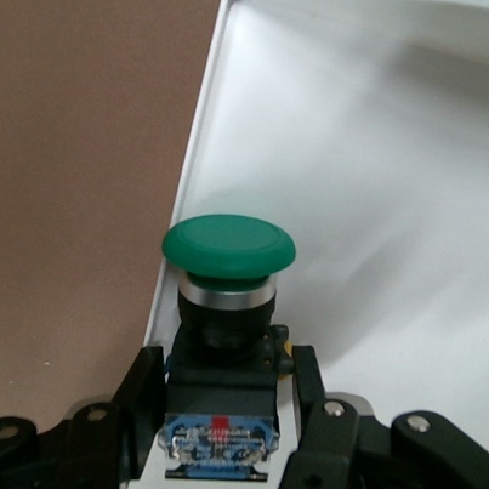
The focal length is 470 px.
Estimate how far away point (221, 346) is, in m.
0.136
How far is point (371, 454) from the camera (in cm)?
10.5
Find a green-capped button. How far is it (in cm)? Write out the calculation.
Position in the image: (237, 246)
Opposite edges: (163, 247), (294, 247)
Apparent span = 294 − 163 = 131 px
Real span ≈ 3.8 cm
Depth = focal length × real span ÷ apparent span = 470 × 3.8 ÷ 131 = 13.6 cm
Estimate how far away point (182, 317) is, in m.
0.140
